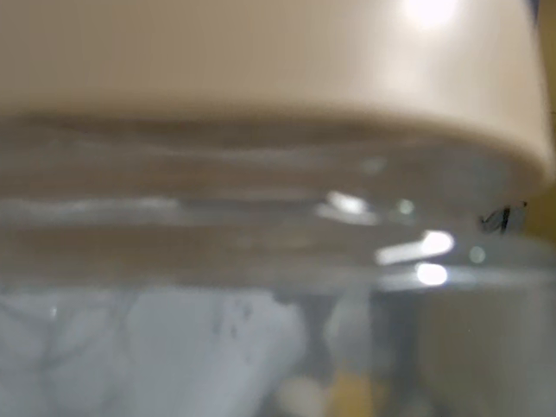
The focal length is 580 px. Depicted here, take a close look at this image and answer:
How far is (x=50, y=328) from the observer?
0.164 feet

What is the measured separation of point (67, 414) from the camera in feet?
0.166

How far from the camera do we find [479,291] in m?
0.068

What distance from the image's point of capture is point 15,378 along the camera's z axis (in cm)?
5.0

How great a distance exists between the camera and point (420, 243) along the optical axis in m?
0.066
